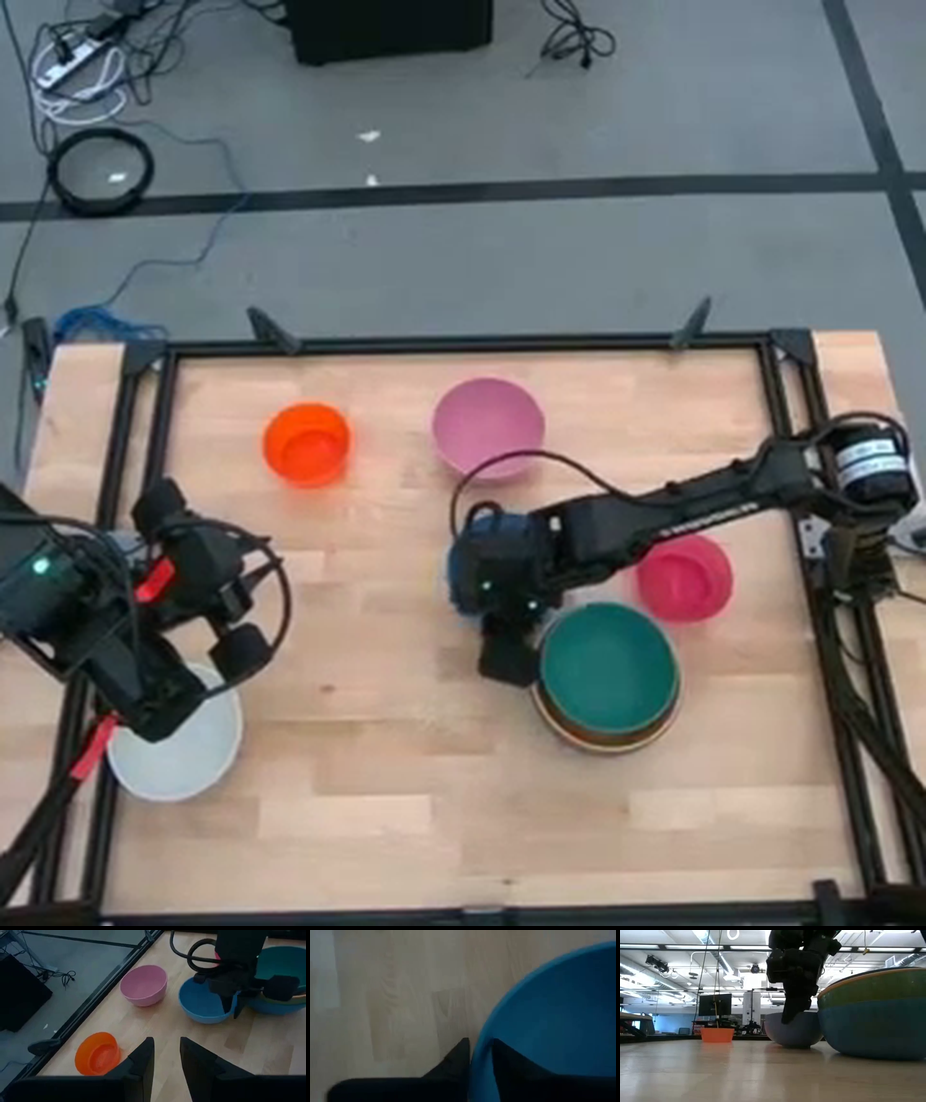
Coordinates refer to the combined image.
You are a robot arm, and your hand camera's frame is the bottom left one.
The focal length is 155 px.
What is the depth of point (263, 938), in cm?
19.8
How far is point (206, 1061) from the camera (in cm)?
7.1
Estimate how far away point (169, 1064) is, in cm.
38.4
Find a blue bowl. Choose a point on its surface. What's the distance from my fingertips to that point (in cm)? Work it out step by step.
Where the fingertips would meet: pixel (168, 1044), depth ≈ 11.0 cm
Blue bowl: pixel (203, 1001), depth ≈ 43.8 cm
Forward = object depth - fingertip depth = 43.8 - 11.0 = 32.8 cm
Right of the fingertips ≈ 13.0 cm
Down from the fingertips ≈ -6.4 cm
Distance = √(forward² + right² + down²) = √(32.8² + 13.0² + (-6.4)²) = 35.9 cm
